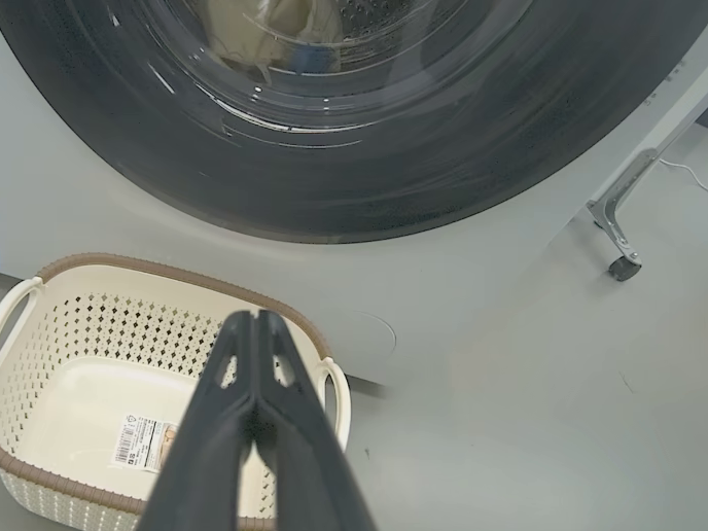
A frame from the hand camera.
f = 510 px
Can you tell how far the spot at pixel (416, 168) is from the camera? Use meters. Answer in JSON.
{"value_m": 0.403}
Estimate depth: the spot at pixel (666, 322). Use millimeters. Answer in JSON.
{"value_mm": 1154}
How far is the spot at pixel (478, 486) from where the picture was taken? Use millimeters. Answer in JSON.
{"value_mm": 650}
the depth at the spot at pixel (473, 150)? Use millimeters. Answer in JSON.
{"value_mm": 392}
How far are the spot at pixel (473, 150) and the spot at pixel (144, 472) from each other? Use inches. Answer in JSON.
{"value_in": 16.2}
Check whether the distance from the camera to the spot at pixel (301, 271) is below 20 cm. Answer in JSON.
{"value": false}
